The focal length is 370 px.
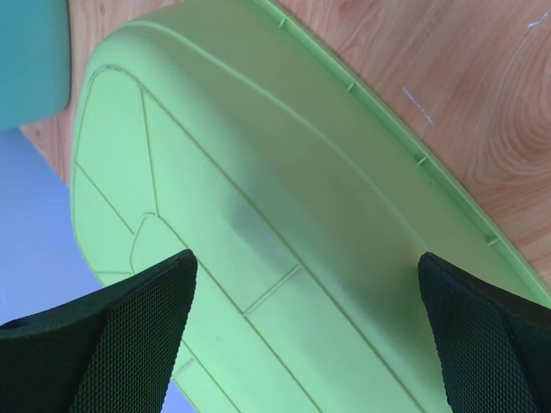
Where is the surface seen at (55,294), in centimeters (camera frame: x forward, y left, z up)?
(48.2, 27.2, -11.0)

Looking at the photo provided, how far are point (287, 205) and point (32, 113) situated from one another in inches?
13.57

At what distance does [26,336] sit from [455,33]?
0.565 ft

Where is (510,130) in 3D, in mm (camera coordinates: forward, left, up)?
(150, -100, 33)

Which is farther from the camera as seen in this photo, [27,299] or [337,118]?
[27,299]

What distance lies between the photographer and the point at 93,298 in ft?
0.319

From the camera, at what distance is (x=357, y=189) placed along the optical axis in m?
0.146

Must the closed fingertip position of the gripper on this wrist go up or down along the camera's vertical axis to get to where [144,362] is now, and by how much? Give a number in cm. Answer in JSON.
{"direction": "down", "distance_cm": 2.4}

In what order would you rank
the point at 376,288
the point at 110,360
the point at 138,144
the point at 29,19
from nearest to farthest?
the point at 110,360 → the point at 376,288 → the point at 138,144 → the point at 29,19

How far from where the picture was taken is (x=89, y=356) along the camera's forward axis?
0.265 ft

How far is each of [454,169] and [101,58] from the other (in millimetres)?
176

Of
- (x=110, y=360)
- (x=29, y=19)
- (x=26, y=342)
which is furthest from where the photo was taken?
(x=29, y=19)

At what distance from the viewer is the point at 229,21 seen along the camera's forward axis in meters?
0.182

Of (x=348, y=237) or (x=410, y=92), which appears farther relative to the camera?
(x=410, y=92)

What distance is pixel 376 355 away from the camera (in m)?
0.135

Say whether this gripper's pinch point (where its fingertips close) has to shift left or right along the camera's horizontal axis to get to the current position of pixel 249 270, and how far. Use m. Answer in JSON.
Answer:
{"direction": "left", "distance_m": 0.023}

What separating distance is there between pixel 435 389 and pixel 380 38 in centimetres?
15.2

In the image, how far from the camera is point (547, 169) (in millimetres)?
146

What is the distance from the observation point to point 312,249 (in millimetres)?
138

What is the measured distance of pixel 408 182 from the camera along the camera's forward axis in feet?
0.523

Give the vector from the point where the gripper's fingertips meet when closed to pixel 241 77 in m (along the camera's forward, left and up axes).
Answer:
(0.012, 0.027, 0.075)

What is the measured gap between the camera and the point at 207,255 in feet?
0.572

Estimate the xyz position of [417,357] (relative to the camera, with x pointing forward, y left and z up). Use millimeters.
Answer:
(131, -52, -55)

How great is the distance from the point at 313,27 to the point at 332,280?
0.433 ft

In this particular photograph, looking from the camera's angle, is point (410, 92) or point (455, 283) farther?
point (410, 92)

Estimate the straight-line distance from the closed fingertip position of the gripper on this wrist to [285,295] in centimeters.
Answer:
1.8

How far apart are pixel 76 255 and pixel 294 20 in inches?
17.88
